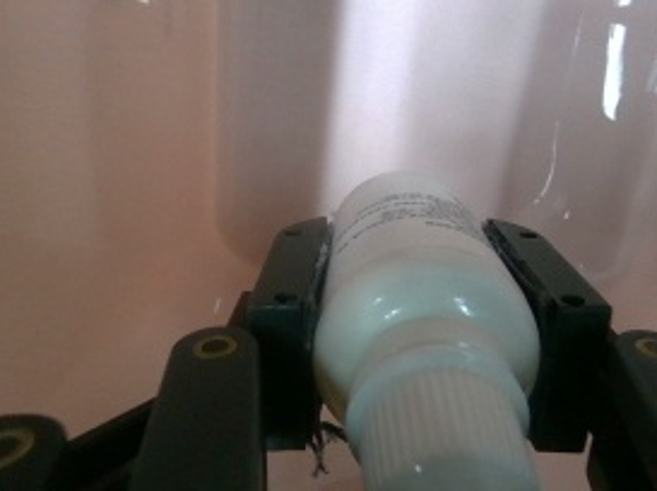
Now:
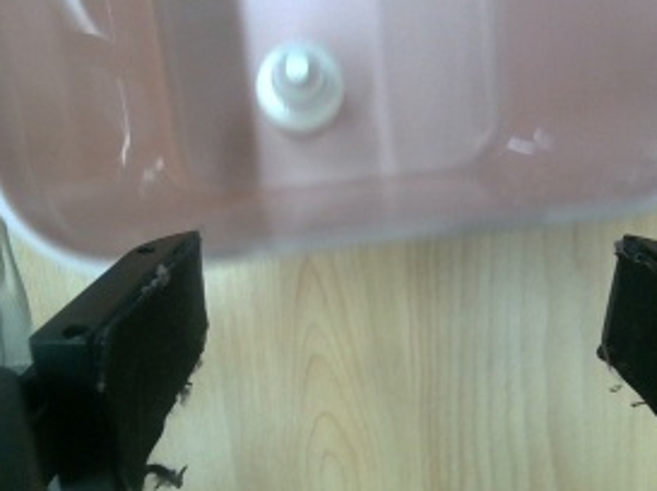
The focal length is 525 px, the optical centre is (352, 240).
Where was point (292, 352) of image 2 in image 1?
hidden
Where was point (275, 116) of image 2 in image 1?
[348, 190]
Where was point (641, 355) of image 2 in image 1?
on the gripper
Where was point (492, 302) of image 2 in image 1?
hidden
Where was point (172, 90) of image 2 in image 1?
[222, 129]
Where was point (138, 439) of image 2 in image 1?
on the gripper
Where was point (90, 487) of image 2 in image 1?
on the gripper
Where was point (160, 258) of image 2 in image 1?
on the gripper
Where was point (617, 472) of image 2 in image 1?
out of view
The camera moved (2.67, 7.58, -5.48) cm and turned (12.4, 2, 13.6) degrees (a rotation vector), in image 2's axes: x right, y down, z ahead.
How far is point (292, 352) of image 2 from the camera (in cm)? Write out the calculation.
Same point in image 1: hidden, so can't triangulate
Depth ≈ 24.8 cm
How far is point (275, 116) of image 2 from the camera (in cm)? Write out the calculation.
Same point in image 1: (348, 190)
Lens distortion: small
Corrected for the turn = (348, 190) rotated by (-12.4, -2, -13.6) degrees = (332, 308)
Parallax in y = 308 - 116 = 192 px
Pixels from centre = 308 - 240 = 68 px
Depth = (focal length * move down - pixels from centre * move ahead) / parallax = (525 * 7.58 - 68 * (-5.48)) / 192 = (3979.5 - (-372.64)) / 192 = 4352.14 / 192 = 22.7 cm
